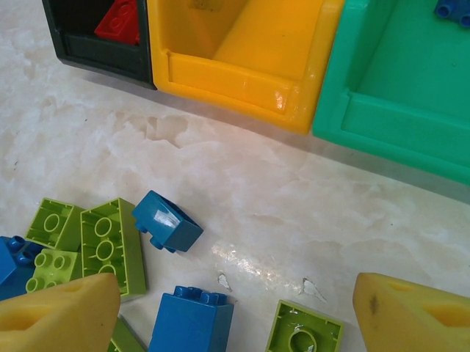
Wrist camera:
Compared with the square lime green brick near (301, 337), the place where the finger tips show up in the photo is higher.
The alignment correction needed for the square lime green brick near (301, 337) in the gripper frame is 3.2 cm right and 5.8 cm down.
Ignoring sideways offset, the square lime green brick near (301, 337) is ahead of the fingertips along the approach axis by 2.3 cm.
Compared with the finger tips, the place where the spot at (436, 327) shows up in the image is lower.
